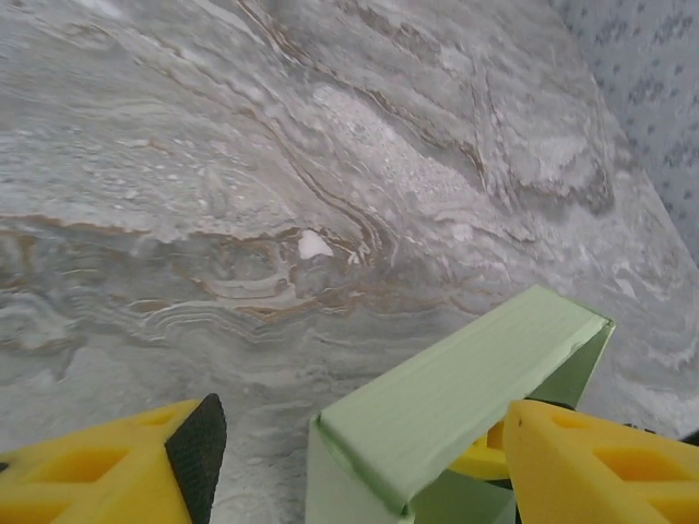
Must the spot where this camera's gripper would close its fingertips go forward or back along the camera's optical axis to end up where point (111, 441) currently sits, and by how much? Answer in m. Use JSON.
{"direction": "back", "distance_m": 0.022}

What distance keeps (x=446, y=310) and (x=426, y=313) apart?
19mm

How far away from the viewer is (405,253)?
0.286 m

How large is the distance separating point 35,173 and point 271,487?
171 mm

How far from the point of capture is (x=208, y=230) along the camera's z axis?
217mm

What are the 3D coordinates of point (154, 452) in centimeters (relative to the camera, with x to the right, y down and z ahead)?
(-3.2, 3.0, 6.7)

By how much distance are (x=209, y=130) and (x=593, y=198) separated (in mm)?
425

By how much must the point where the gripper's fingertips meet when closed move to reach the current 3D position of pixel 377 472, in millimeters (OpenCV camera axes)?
(5, 22, 23)

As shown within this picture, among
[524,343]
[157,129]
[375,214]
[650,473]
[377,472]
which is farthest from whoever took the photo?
[375,214]

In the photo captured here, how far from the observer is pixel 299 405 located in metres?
0.208

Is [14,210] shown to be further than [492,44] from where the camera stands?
No

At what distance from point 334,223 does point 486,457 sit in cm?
15.8

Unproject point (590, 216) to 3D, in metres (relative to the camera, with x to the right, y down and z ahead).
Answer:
(0.254, -0.050, 0.459)

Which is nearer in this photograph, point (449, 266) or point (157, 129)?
point (157, 129)

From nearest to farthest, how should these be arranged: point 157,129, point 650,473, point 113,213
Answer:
point 650,473 < point 113,213 < point 157,129

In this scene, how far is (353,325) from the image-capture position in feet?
0.794

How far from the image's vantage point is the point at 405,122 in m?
0.342

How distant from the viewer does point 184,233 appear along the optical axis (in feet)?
0.687

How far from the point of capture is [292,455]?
0.197 metres

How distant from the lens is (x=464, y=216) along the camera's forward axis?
33.7 cm

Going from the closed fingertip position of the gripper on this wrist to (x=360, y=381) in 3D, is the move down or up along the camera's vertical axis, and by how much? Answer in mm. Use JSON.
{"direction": "down", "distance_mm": 29}

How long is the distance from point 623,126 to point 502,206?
17.99 inches

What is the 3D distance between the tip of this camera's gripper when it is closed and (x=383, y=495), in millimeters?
34

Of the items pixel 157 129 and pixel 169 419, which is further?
pixel 157 129

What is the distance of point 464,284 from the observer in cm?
30.7

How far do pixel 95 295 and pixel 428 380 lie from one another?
140 millimetres

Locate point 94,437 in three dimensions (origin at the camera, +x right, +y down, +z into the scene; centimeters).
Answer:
(-4.4, 3.0, 7.2)
